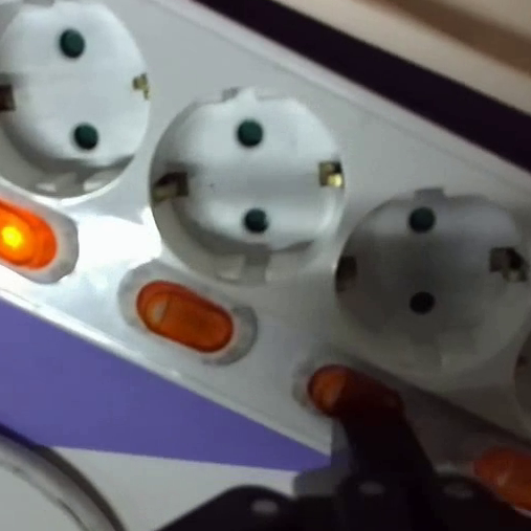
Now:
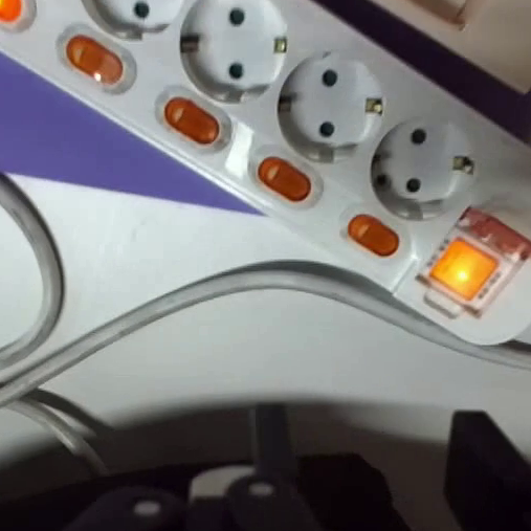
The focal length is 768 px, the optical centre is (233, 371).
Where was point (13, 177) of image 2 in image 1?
[58, 450]
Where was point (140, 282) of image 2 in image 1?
out of view
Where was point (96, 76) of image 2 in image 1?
[187, 346]
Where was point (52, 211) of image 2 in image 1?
[119, 493]
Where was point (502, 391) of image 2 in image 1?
out of view
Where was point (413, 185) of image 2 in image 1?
out of view
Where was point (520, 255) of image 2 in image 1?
out of view
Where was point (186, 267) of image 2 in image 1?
out of view
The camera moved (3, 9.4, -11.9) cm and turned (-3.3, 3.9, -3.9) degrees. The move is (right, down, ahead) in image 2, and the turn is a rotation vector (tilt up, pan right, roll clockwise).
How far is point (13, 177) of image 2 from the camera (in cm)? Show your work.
Match in image 1: (58, 450)
Lens distortion: small
Without the rotation = (58, 450) rotated by (3.3, -3.9, 3.9) degrees = (-1, 393)
Parallax in y = 393 − 177 = 216 px
Pixels from centre = 393 − 371 = 22 px
Depth = (focal length × move down − pixels from centre × move ahead) ÷ parallax = (768 × 9.4 − 22 × (-11.9)) ÷ 216 = (7219.2 − (-261.8)) ÷ 216 = 7481 ÷ 216 = 34.6 cm
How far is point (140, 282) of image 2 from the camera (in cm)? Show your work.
Match in image 1: out of view, so can't triangulate
Depth by eye ≈ 36.2 cm
